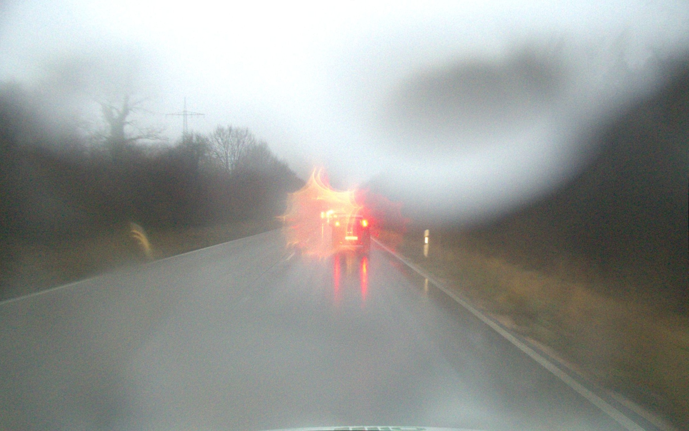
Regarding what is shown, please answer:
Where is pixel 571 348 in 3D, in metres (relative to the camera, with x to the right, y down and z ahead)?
(2.54, 1.49, 6.65)

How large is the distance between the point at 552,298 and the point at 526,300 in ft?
1.50

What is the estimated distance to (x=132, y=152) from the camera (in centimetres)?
2838

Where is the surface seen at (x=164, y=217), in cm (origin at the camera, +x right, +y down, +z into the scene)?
(-1047, 27, 3275)

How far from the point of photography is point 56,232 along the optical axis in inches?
786

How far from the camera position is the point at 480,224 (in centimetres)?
2860

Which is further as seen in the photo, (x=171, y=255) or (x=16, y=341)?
(x=171, y=255)

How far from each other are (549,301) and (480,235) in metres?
19.2

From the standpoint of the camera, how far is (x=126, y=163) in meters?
28.3

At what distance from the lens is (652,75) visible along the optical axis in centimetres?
1952

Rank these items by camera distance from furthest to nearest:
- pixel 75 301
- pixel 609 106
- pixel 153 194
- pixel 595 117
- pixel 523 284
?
pixel 153 194 > pixel 609 106 > pixel 595 117 > pixel 523 284 > pixel 75 301

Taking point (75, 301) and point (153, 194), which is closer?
point (75, 301)

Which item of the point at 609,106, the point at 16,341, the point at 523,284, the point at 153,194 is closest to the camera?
the point at 16,341

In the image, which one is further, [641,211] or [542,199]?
[542,199]

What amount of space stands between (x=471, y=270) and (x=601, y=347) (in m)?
9.27

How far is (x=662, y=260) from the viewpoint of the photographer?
41.0 ft

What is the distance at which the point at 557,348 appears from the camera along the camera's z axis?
693 centimetres

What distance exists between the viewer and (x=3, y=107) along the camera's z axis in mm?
17401

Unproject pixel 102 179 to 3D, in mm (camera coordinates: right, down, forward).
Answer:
(-10179, -1284, 23854)

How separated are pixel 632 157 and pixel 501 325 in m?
9.19

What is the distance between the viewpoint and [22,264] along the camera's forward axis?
1596 cm

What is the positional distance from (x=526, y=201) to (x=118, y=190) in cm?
1763

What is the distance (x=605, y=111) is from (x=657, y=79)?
153 inches
